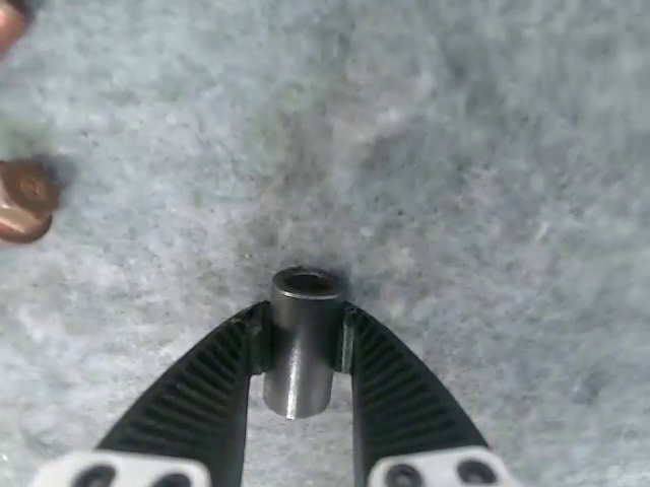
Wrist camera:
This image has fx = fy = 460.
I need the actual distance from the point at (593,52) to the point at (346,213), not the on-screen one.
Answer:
6.4cm
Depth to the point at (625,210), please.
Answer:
11.1cm
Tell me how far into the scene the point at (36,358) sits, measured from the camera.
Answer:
13.5cm
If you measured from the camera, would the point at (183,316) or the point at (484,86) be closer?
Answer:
The point at (484,86)
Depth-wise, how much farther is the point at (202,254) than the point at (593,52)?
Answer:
2.3cm
